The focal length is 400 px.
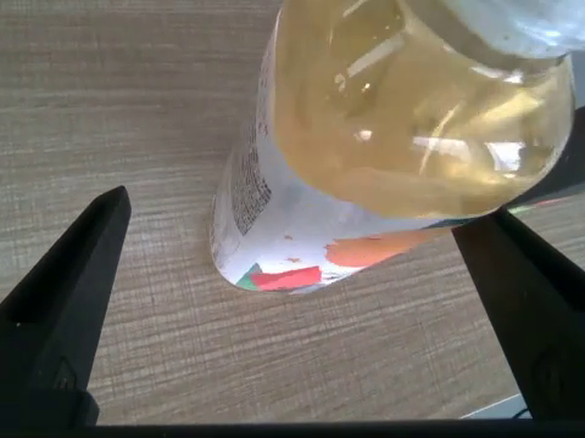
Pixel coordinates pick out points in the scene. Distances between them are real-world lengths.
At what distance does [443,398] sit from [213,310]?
140 mm

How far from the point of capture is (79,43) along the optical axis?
0.210 m

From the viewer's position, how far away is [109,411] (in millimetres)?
170

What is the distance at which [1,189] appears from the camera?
0.177 metres

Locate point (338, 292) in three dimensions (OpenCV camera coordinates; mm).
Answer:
(25, 42, 228)

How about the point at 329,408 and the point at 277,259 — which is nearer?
the point at 277,259

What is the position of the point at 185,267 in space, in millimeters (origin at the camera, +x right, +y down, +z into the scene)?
(-56, 25, 202)

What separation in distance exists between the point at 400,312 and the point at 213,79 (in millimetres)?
179

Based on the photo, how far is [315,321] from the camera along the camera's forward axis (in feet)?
0.716

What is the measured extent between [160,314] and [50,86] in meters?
0.136

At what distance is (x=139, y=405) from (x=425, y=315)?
166mm

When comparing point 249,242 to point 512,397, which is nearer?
point 249,242

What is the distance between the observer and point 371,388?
0.218m

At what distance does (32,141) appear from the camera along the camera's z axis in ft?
0.618

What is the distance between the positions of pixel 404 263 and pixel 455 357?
6.1 centimetres

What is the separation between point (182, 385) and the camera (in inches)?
7.28

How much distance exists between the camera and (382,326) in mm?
232

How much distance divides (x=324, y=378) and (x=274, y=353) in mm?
30

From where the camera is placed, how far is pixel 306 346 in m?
0.213

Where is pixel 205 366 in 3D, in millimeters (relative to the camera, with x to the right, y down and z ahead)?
(-43, 73, 191)

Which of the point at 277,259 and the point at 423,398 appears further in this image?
the point at 423,398
